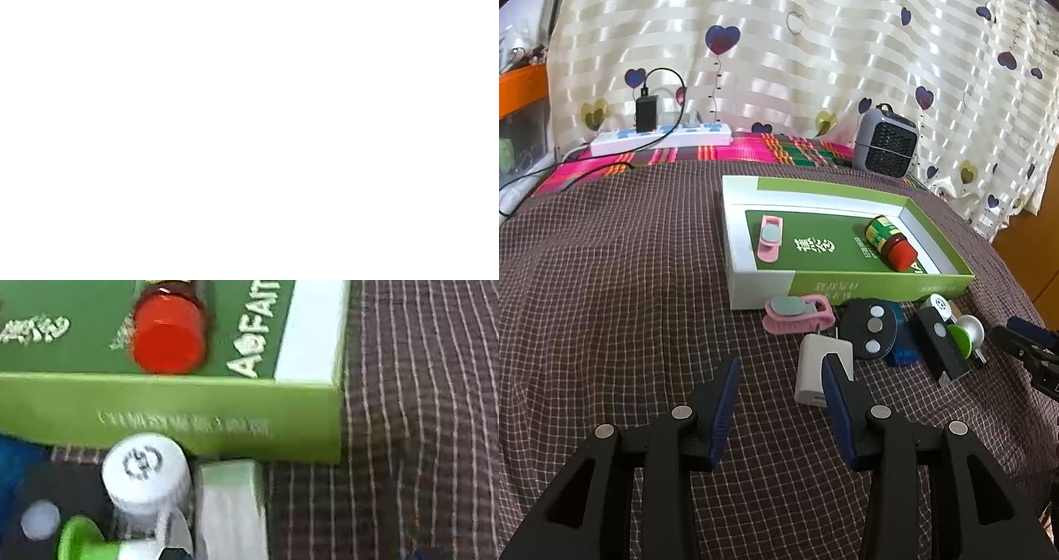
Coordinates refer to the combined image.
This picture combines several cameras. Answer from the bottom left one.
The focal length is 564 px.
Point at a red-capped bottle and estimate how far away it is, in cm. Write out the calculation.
Pixel: (170, 322)
Endpoints: (132, 311), (206, 311)
Apparent span = 206 − 132 = 74 px
Real span ≈ 2.9 cm
Distance = focal length × real span / apparent span = 564 × 2.9 / 74 = 22.1 cm
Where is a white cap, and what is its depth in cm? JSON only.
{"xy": [148, 472], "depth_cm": 16.6}
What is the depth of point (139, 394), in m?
0.170
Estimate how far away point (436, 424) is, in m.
0.189
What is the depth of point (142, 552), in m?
0.140
